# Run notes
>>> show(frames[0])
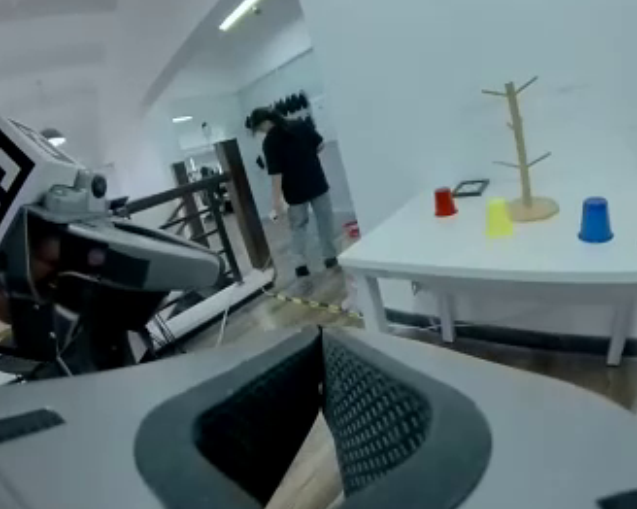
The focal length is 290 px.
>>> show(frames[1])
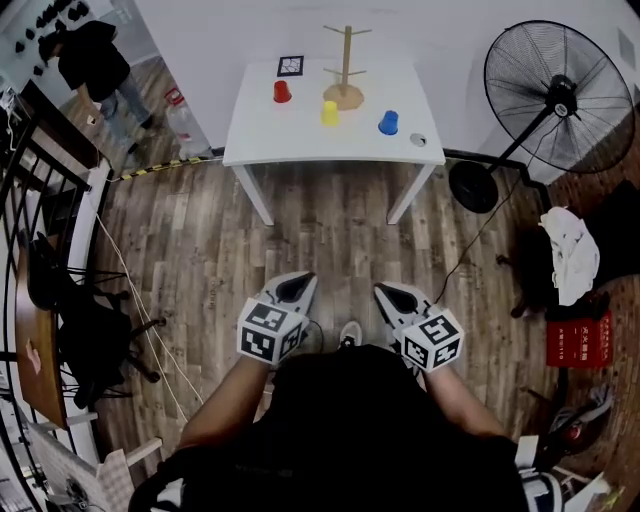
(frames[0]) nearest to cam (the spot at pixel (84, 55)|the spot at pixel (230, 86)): The spot at pixel (84, 55).
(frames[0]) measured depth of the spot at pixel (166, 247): 0.2 metres.
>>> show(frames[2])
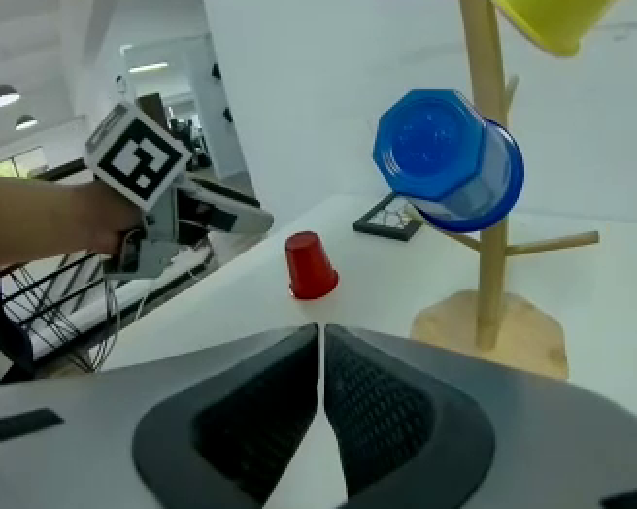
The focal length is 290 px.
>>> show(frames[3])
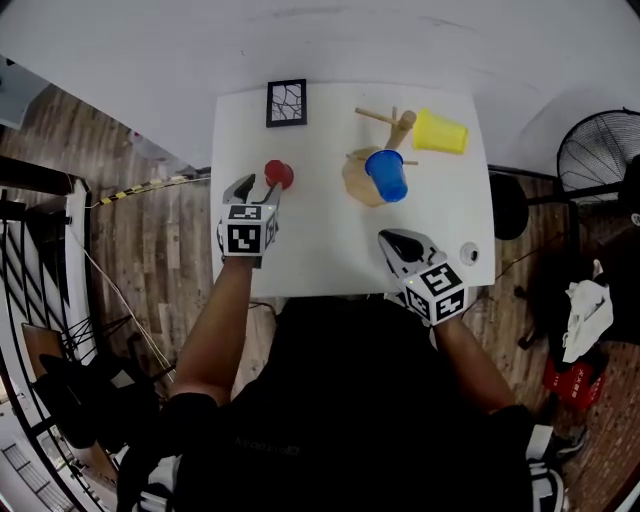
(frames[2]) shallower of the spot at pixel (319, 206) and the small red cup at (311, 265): The small red cup at (311, 265).
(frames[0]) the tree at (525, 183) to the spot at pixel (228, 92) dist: 4.9 metres.
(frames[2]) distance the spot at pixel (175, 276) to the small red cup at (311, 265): 1.9 metres.
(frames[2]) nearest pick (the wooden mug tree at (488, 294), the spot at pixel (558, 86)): The wooden mug tree at (488, 294).
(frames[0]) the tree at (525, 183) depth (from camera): 0.7 metres.
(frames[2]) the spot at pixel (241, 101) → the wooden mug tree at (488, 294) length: 0.9 metres.
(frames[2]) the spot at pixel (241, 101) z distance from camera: 0.8 metres.
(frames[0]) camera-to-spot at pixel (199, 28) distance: 1.7 metres.
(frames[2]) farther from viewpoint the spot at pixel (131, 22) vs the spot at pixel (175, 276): The spot at pixel (131, 22).
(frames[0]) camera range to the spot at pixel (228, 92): 4.3 metres.
